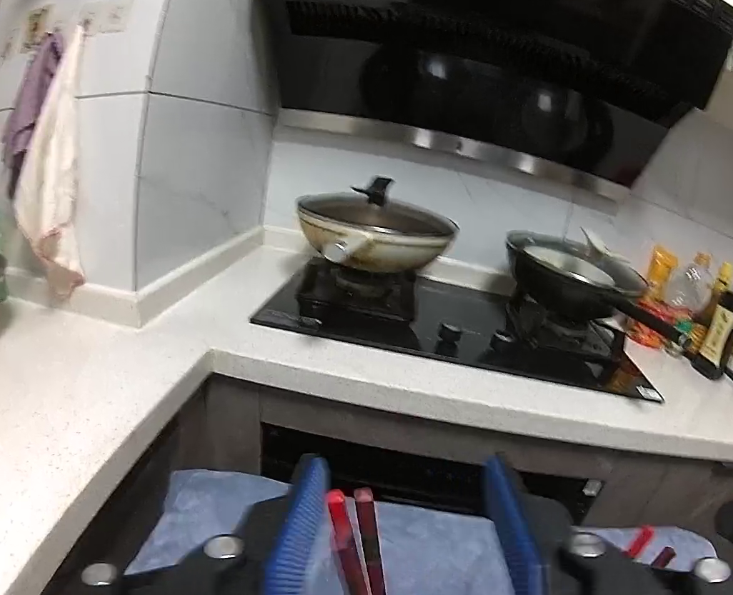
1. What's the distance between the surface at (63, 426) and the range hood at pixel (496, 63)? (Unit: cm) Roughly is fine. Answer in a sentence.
As the crow flies, the surface at (63, 426) to the range hood at pixel (496, 63) is 97 cm.
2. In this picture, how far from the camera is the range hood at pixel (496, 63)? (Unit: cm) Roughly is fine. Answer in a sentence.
The depth of the range hood at pixel (496, 63) is 81 cm.
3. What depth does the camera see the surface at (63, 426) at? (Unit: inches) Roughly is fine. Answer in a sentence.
In camera coordinates, the surface at (63, 426) has a depth of 15 in.
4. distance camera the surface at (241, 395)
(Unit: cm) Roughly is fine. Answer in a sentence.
The z-distance from the camera to the surface at (241, 395) is 65 cm.
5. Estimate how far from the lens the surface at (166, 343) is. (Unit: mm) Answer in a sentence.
From the viewpoint of this photo, the surface at (166, 343) is 602 mm away.
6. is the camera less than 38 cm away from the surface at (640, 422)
Nope.
